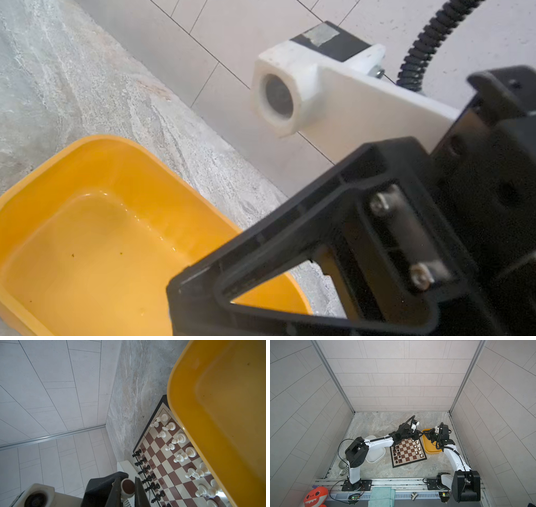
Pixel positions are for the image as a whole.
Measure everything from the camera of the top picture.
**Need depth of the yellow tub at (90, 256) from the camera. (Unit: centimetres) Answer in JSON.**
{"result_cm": 27.1}

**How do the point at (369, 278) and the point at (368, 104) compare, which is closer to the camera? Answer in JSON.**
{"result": "point at (369, 278)"}

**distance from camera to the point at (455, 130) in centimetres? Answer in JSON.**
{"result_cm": 12.1}

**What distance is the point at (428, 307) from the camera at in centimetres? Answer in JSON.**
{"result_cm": 9.9}

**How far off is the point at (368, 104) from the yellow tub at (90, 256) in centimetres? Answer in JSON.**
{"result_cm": 24.0}

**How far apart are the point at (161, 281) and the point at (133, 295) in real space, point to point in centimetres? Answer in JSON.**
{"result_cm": 3.1}

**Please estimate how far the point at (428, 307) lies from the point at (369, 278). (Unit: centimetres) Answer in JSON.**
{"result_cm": 2.1}

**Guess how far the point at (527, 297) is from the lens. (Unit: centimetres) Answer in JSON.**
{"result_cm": 9.1}

